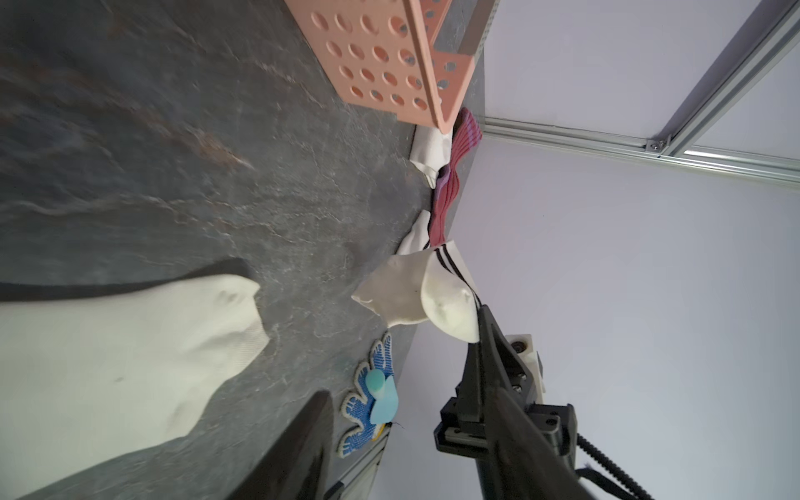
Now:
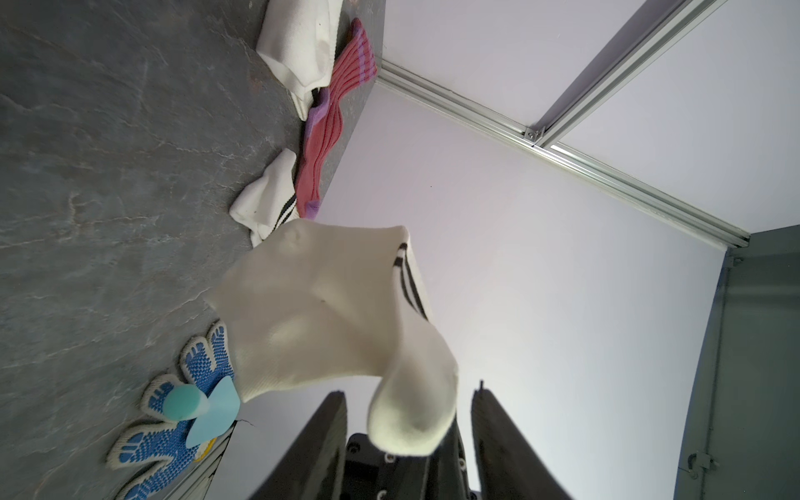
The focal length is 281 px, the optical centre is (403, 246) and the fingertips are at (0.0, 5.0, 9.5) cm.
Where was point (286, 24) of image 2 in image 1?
[426, 143]
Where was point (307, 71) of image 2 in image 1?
[438, 163]
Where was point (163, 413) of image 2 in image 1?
[365, 386]
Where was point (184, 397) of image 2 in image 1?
[375, 377]
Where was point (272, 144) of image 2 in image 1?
[415, 209]
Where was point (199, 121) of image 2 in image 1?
[385, 207]
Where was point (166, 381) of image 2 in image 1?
[365, 366]
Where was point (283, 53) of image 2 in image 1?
[425, 158]
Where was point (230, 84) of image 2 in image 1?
[397, 183]
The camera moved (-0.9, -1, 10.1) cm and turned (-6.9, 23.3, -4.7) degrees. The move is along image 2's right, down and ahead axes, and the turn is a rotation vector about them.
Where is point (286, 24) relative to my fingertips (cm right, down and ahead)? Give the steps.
Same point in image 1: (426, 143)
Lens distortion: small
Corrected for the turn = (426, 143) rotated by (6.9, -23.3, 4.7) degrees = (317, 94)
Parallax in y = 94 - 24 = 70 px
Pixels from centre = 94 - 246 = -152 px
Depth = (focal length * move down - pixels from centre * move ahead) / parallax = (281 * (-1) - (-152) * 10.1) / 70 = (-281 - (-1535.2)) / 70 = 1254.2 / 70 = 17.9 cm
Right of the camera: about -7.5 cm
Down from the camera: about -13.2 cm
Offset = (right, down, depth) - fingertips = (-7.5, -13.2, 17.9) - (0.0, 5.0, 9.5) = (-7.5, -18.2, 8.4) cm
If I closed now, would that point be between the fingertips? no
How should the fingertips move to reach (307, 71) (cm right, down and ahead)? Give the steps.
Same point in image 1: (438, 163)
Lens distortion: small
Corrected for the turn = (438, 163) rotated by (6.9, -23.3, 4.7) degrees = (329, 120)
Parallax in y = 120 - 71 = 49 px
Pixels from centre = 120 - 246 = -126 px
Depth = (focal length * move down - pixels from centre * move ahead) / parallax = (281 * (-1) - (-126) * 10.1) / 49 = (-281 - (-1272.6)) / 49 = 991.6 / 49 = 20.2 cm
Right of the camera: about -6.9 cm
Down from the camera: about -11.8 cm
Offset = (right, down, depth) - fingertips = (-6.9, -11.8, 20.2) - (0.0, 5.0, 9.5) = (-6.9, -16.8, 10.7) cm
If I closed now, would that point be between the fingertips? no
